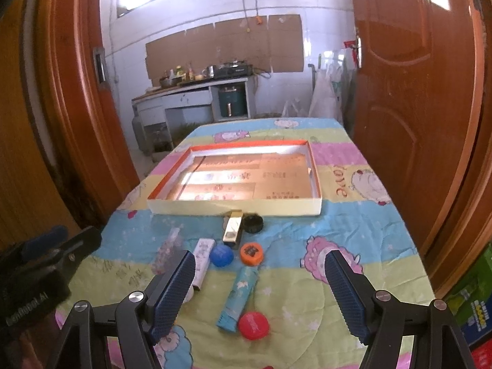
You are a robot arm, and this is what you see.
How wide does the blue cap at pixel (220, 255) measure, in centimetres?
3.0 cm
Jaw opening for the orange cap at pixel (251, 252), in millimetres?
About 29 mm.
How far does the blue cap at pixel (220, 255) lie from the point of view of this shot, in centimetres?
It's roughly 25.8 cm from the lens.
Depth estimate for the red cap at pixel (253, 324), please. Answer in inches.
It's about 7.1 in away.
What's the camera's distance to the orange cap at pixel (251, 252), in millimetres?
Approximately 259 mm.
